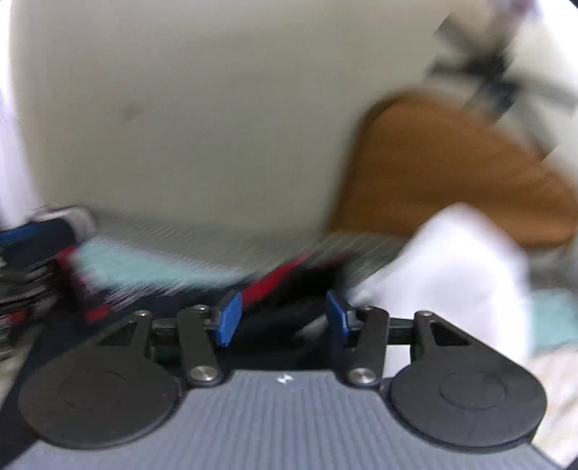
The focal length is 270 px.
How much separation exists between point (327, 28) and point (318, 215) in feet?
0.891

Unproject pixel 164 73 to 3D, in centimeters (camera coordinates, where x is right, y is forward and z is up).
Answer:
(-17.1, 31.3, 23.0)

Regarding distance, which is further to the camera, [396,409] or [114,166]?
[114,166]

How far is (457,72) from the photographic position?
0.880 feet

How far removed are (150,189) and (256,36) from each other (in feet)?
0.958

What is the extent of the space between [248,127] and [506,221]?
34.6 centimetres

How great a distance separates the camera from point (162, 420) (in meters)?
0.039

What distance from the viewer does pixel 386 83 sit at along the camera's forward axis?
296mm

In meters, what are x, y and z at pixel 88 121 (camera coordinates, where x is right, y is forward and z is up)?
(-0.346, 0.357, 0.200)

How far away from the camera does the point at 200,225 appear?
1.437ft

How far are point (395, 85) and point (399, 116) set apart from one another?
0.052 meters

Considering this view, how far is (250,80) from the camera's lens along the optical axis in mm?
315

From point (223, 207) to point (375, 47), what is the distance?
32.5cm

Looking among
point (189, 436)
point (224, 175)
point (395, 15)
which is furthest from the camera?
point (224, 175)

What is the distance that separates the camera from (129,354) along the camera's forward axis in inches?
2.28

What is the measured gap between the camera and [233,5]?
25.8 centimetres

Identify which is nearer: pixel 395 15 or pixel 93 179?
pixel 395 15

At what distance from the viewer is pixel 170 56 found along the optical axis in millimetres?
300

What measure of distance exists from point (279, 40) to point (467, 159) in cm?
27.2

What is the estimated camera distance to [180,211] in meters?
0.428

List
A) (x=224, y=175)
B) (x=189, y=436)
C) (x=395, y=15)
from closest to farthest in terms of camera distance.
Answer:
(x=189, y=436) < (x=395, y=15) < (x=224, y=175)

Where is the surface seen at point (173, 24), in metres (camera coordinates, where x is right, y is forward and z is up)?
(-0.154, 0.272, 0.295)
